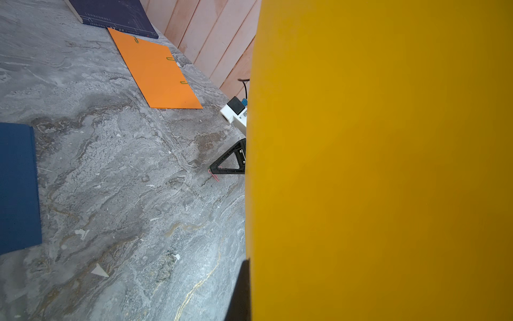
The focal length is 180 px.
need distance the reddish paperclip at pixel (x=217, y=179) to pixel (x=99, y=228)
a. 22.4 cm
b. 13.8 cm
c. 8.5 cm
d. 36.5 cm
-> a
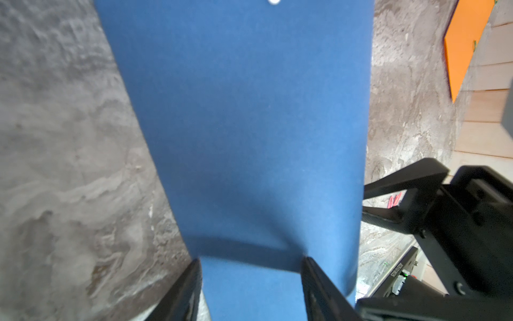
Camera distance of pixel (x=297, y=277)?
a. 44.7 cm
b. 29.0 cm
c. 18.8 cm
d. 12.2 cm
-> d
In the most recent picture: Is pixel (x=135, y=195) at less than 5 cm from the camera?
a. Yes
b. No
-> b
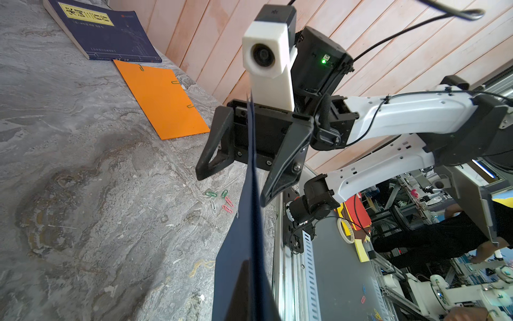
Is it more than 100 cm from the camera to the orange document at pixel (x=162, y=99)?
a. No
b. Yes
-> a
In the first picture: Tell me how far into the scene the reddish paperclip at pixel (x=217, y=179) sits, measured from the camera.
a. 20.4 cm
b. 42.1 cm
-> b
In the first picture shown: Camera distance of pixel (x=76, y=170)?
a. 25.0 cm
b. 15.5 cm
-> a
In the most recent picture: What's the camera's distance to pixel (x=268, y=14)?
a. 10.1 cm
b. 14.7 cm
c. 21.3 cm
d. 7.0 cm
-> b
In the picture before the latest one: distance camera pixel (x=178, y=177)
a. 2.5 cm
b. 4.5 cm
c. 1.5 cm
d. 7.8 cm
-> d
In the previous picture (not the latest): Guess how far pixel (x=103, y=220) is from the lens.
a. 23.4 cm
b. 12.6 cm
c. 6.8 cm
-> c
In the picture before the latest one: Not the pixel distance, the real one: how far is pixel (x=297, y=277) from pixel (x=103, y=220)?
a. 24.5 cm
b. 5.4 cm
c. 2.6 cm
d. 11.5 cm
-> d
